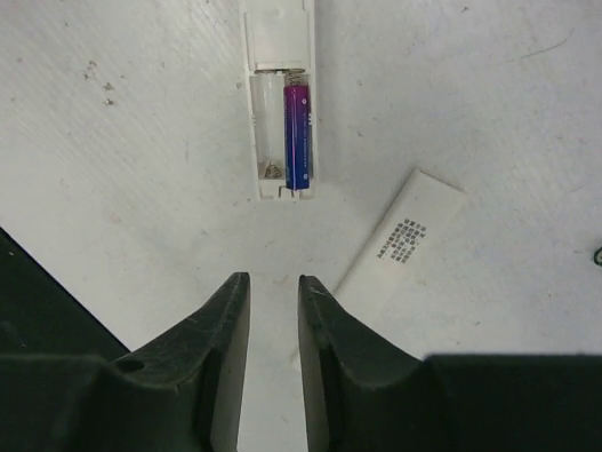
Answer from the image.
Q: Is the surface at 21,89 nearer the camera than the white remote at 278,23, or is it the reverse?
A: The white remote at 278,23.
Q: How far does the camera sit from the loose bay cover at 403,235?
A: 22.9 centimetres.
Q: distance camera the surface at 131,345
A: 29.8 centimetres.
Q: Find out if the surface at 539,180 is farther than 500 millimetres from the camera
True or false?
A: False.
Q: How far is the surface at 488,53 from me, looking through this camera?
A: 18.8 centimetres.
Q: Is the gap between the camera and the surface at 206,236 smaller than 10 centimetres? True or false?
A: False.
